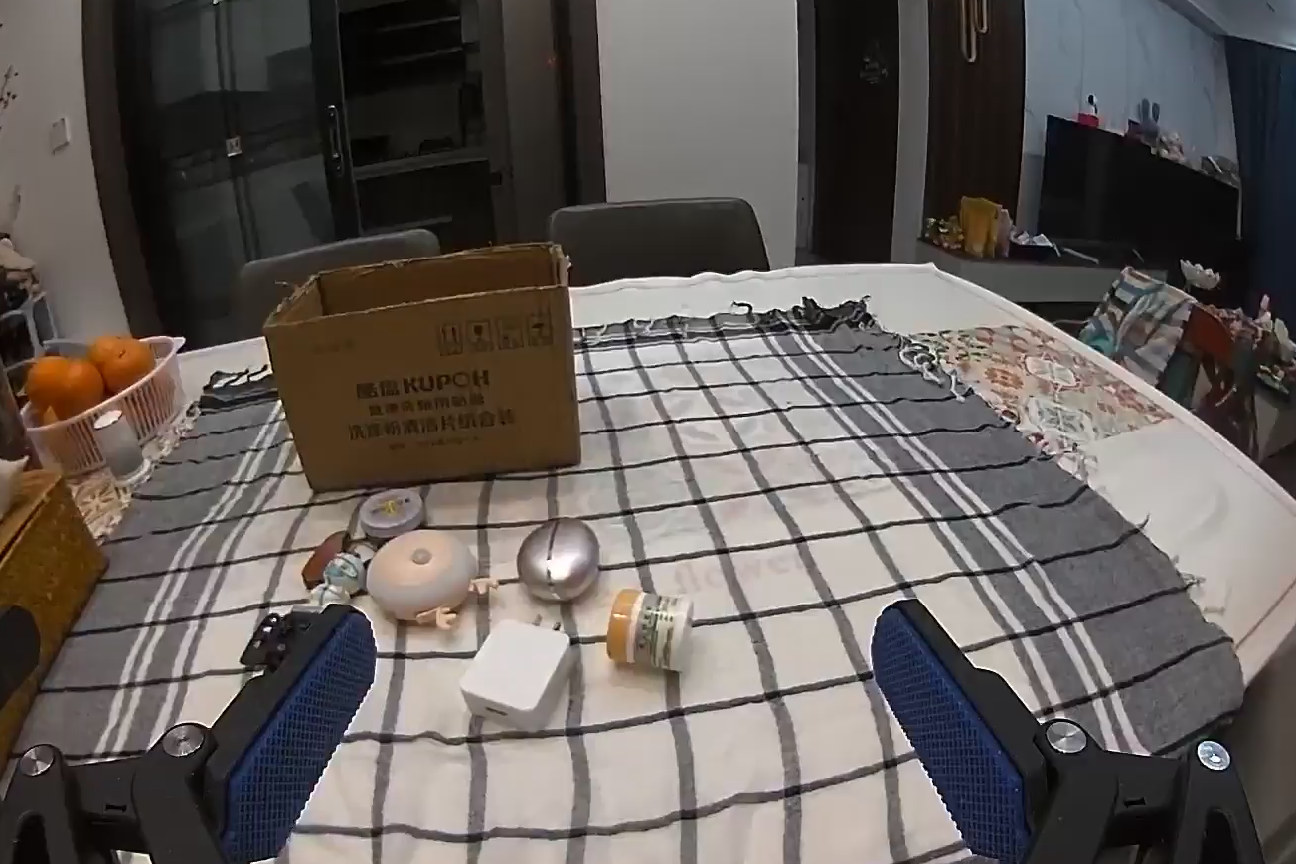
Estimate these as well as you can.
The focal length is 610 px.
From this view, does the silver egg appear wider than 100 millimetres? Write 1 for yes and 0 for no. 0
Where the checked cloth @ column 711, row 790 is the reference, is the white charger right or left of it in the photo? left
To get to the checked cloth @ column 711, row 790, what vertical direction in the photo does the small jar need to move in? down
Looking at the gripper camera image, is the small jar narrower than 20 millimetres? Write 1 for yes and 0 for no. 0
